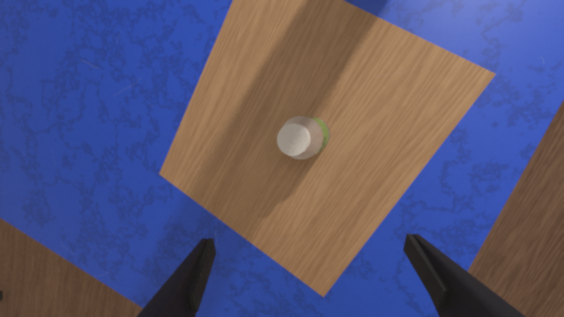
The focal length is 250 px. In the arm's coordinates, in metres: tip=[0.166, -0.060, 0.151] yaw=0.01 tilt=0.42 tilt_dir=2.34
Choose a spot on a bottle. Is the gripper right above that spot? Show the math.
Bottle: pixel (300, 137)
Where the gripper would land: (343, 165)
Error right in the image: about -0.031 m
Error up in the image: about 0.042 m
Image right, in the arm's axes = (cos(yaw), sin(yaw)) = (cos(0.01), sin(0.01)) = (1.000, 0.010)
Image up, in the arm's axes = (-sin(yaw), cos(yaw)) = (-0.010, 1.000)
Move = error right * image right + error up * image up = -0.031 * (1.000, 0.010) + 0.042 * (-0.010, 1.000) = (-0.031, 0.042) m
Target = tip + move = (0.166, -0.060) + (-0.031, 0.042) = (0.135, -0.018) m
Distance to move = sqrt((-0.031)^2 + 0.042^2) = 0.052 m
Lined up (within 0.02 m)? 0.052 >= 0.02, so no
